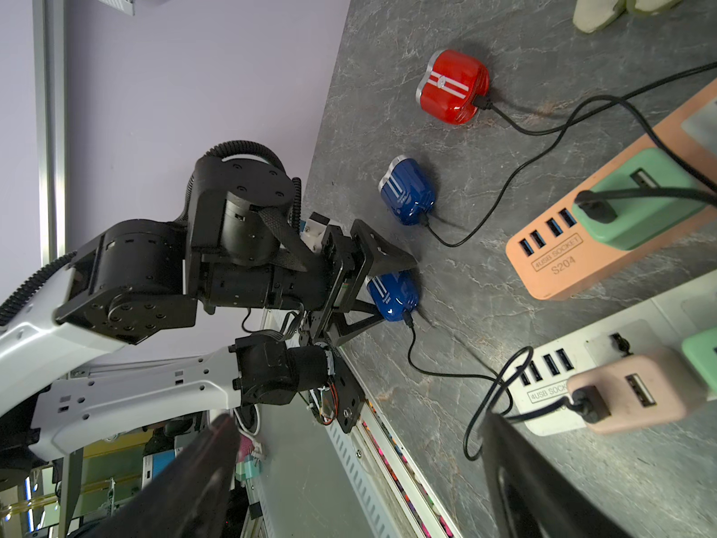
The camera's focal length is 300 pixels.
the spot at 429,418 z distance from camera (meters) = 0.33
estimated depth of the spot at 641,288 (meters) = 0.19
the spot at 559,49 range from camera (meters) = 0.24
the spot at 613,23 depth from viewpoint (meters) = 0.21
